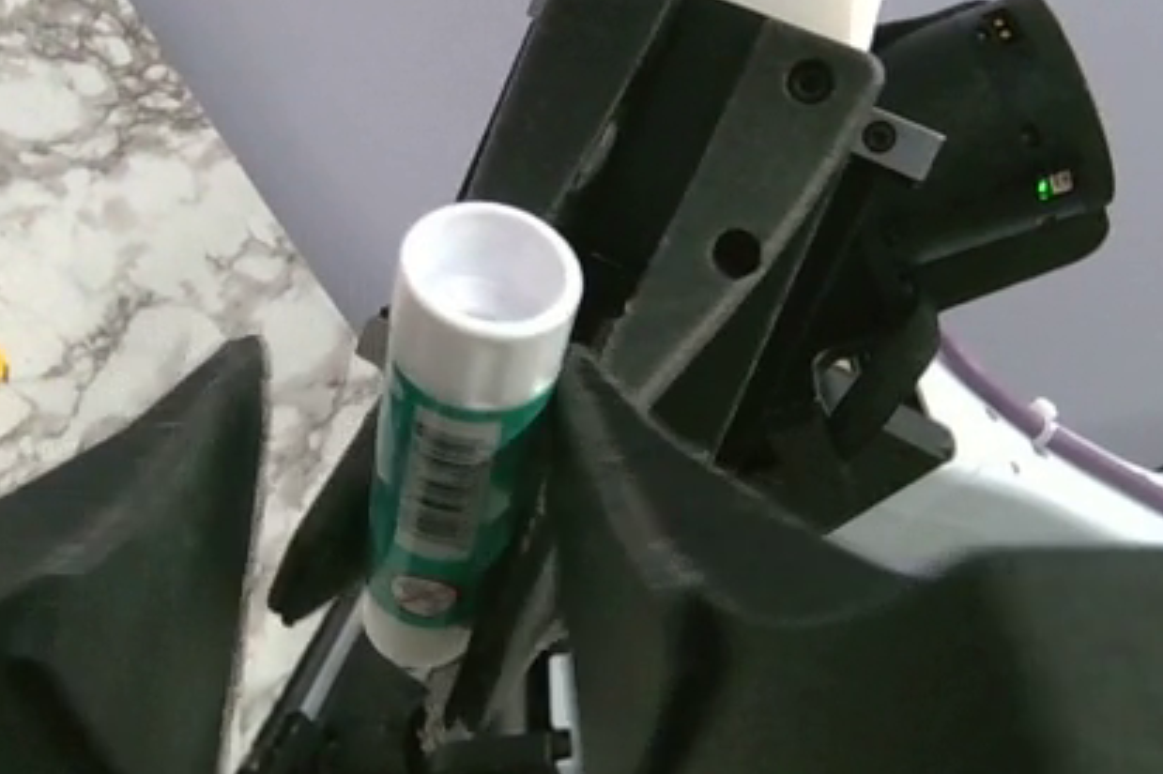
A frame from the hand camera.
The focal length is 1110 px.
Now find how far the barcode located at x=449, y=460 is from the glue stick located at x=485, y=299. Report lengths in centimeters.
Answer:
2.1 centimeters
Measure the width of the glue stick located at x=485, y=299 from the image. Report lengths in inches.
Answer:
0.7 inches
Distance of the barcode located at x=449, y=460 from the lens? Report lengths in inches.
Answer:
4.9 inches
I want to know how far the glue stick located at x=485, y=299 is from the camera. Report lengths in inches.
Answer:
4.6 inches
